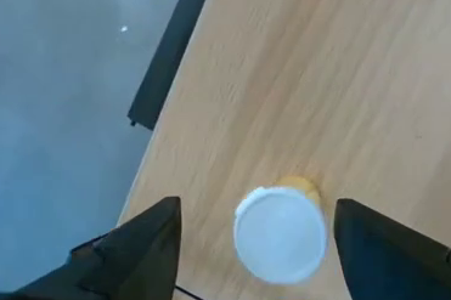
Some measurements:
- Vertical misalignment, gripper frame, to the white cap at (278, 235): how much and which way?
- down by 0.005 metres
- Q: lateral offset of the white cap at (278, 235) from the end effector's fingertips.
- right by 0.004 metres
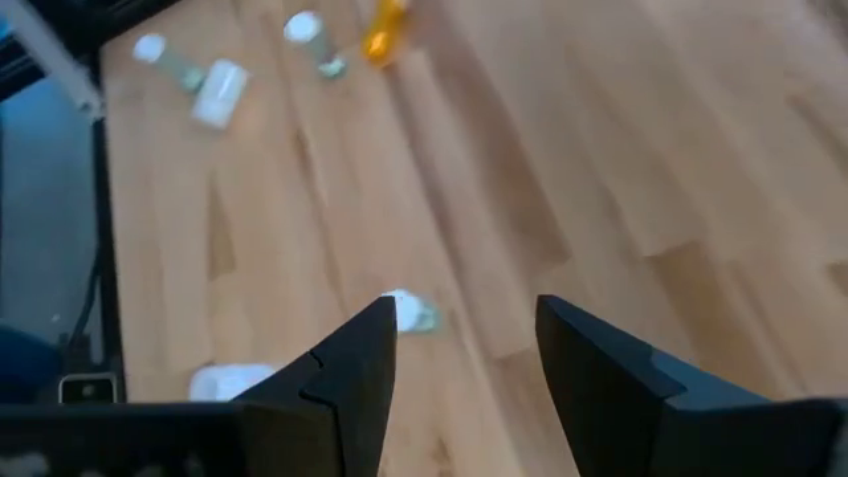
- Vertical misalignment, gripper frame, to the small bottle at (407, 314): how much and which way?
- down by 0.104 metres
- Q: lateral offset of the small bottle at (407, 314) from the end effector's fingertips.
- left by 0.029 metres
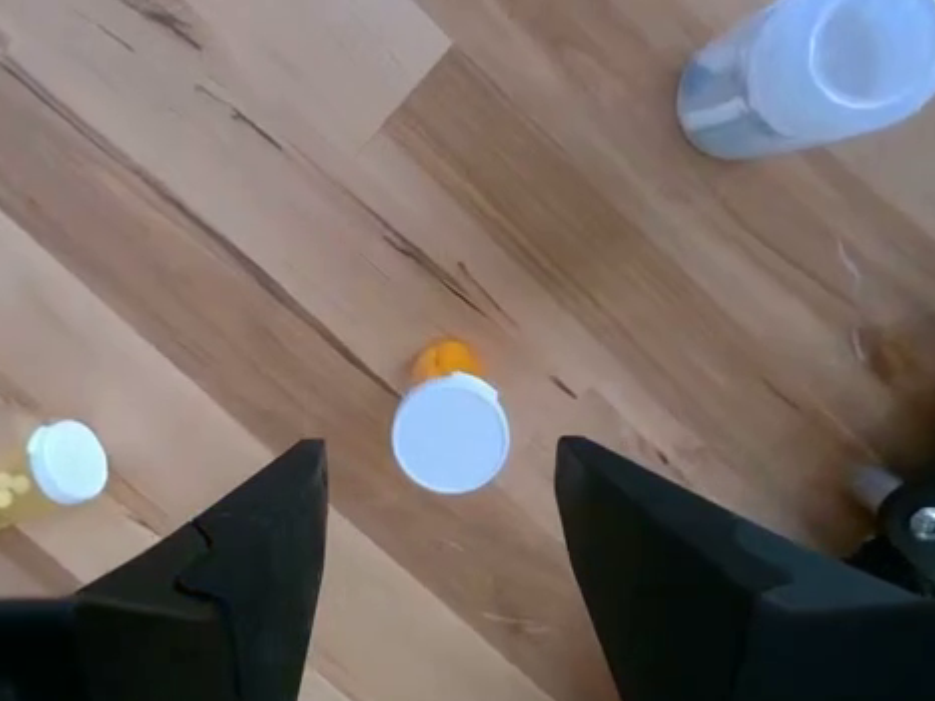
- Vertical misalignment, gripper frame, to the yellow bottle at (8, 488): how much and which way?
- down by 0.068 metres
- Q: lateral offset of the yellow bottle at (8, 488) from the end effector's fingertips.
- left by 0.144 metres
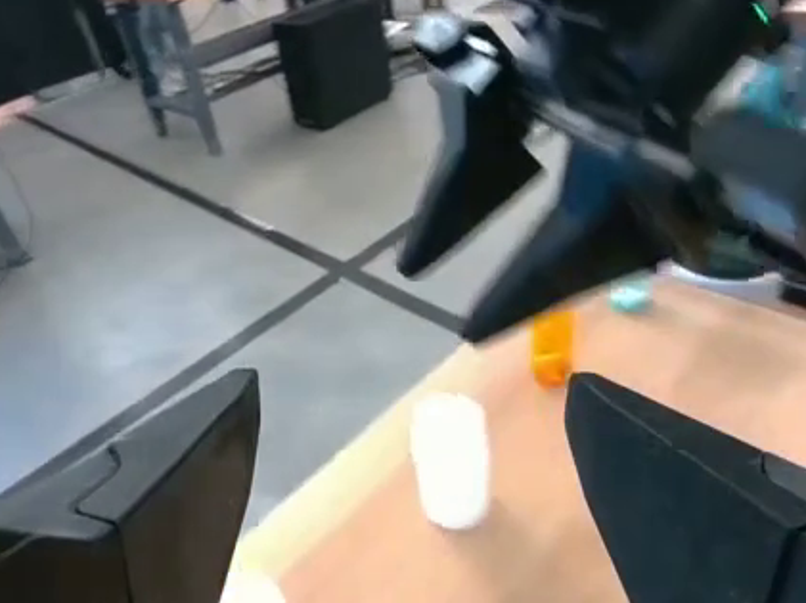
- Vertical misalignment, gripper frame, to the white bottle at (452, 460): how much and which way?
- down by 0.105 metres
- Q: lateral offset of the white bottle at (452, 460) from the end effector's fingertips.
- right by 0.026 metres
